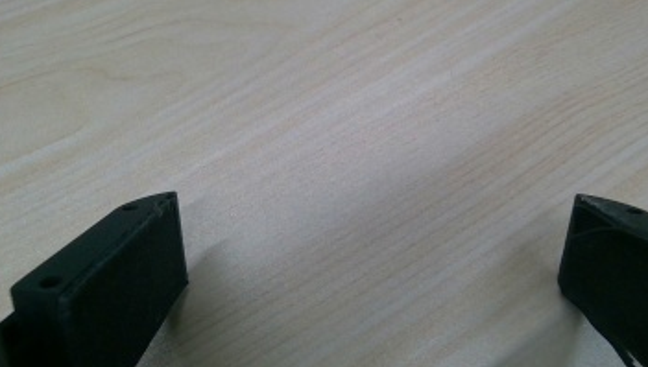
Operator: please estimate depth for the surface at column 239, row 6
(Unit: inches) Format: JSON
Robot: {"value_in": 5.9}
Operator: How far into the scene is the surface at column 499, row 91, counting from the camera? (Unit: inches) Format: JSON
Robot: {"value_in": 5.0}
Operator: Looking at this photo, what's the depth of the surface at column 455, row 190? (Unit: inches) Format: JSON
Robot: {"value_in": 4.4}
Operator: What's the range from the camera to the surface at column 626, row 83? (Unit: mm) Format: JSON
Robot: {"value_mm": 126}
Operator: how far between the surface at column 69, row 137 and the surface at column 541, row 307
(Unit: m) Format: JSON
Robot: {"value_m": 0.143}
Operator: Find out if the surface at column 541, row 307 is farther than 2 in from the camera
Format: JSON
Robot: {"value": true}
